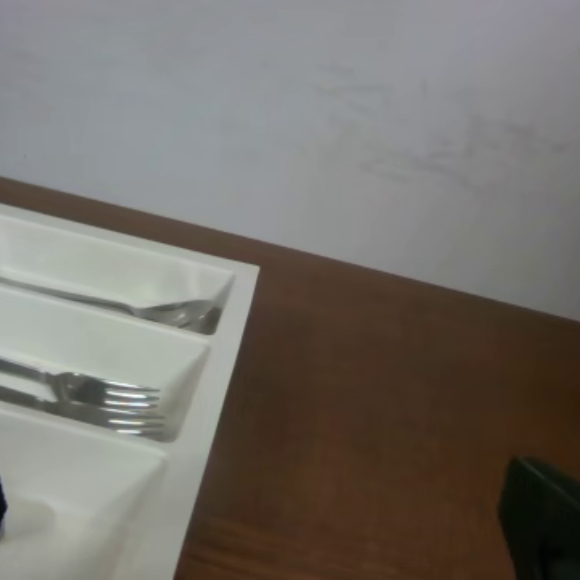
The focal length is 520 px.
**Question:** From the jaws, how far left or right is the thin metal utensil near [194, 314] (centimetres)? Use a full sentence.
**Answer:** The lateral move that lines the hand up with the thin metal utensil near [194, 314] is 4.3 centimetres left.

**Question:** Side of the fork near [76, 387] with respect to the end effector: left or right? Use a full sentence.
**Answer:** The fork near [76, 387] lies to the gripper's left.

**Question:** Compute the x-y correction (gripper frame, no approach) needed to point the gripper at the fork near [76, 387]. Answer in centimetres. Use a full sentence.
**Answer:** In the end effector's frame, pointing the fingers straight at the fork near [76, 387] calls for a shift of 11.0 centimetres left and 12.7 centimetres down.

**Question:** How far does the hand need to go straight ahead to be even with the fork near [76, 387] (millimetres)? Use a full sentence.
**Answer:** Along the gripper's pointing direction, the fork near [76, 387] lies ahead of the fingertips by 207 millimetres.

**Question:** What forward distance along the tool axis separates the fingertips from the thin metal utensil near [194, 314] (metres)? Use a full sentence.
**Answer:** Depth-wise, along the approach, the thin metal utensil near [194, 314] lies in front of the fingers by 0.302 metres.

